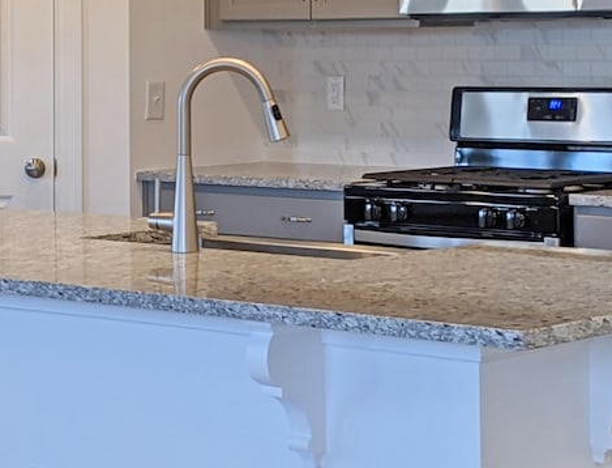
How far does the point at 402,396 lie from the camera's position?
271 cm

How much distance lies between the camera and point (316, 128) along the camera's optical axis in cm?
580

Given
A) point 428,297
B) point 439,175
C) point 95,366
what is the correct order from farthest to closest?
point 439,175 > point 95,366 > point 428,297

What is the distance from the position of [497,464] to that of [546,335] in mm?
443

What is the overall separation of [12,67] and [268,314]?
9.67 feet

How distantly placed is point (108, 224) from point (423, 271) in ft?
3.36

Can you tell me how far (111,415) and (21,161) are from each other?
90.0 inches

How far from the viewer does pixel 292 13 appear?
5.39 meters

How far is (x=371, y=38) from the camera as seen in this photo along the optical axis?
5.64 metres

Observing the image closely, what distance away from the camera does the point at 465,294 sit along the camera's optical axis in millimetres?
2602

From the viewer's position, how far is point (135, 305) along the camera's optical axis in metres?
2.66

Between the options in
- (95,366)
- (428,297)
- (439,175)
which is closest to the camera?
(428,297)

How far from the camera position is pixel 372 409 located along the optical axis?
275 cm

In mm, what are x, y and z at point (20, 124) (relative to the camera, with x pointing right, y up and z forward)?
(-896, 341, 5253)

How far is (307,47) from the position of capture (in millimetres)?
5806

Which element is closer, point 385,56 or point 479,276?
point 479,276

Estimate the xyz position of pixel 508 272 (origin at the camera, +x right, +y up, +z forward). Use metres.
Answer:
(0.34, -0.06, 2.87)

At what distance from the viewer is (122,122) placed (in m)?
5.27

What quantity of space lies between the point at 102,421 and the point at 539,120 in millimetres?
2452

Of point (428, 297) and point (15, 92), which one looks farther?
point (15, 92)

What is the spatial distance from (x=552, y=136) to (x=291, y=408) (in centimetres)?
260

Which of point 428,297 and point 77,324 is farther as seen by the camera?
point 77,324

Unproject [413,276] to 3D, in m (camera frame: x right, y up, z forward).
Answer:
(0.18, -0.07, 2.81)
